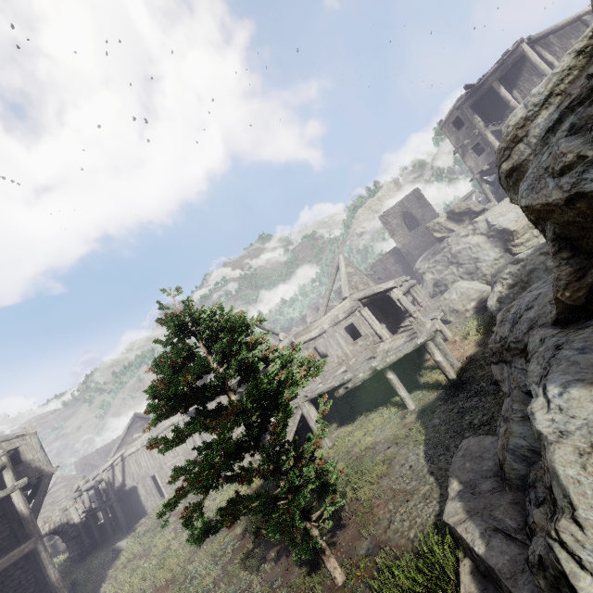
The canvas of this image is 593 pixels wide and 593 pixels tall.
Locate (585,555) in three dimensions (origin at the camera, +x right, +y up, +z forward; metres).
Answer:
(2.45, -2.20, 2.52)

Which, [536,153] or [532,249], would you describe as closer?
[536,153]

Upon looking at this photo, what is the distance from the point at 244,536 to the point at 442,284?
21.6m

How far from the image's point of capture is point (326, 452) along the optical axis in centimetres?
1434

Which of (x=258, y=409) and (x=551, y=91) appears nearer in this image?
(x=551, y=91)

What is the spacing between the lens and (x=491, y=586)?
4.30 metres

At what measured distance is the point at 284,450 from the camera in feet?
21.1

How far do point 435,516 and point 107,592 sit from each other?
17957 millimetres

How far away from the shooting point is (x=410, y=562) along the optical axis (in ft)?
19.6

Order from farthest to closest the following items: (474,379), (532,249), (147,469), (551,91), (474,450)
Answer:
(147,469), (532,249), (474,379), (474,450), (551,91)

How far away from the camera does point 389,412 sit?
14062 mm

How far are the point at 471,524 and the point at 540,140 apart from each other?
20.2 feet

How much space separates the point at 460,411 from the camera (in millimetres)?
10383

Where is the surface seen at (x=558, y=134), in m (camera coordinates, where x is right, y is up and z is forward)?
(3.34, 2.06, 3.78)

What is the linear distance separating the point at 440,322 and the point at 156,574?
19456 millimetres

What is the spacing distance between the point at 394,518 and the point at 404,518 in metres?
0.34

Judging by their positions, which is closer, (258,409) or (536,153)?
(536,153)

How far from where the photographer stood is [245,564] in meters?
9.94

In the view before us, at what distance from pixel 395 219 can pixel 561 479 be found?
39636mm

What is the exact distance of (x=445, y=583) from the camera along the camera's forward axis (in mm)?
4930

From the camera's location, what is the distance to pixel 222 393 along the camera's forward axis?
7875mm

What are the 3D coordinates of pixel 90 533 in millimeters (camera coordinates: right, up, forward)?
(-19230, -22082, 27656)

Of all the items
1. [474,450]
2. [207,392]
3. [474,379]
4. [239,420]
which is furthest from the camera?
[474,379]
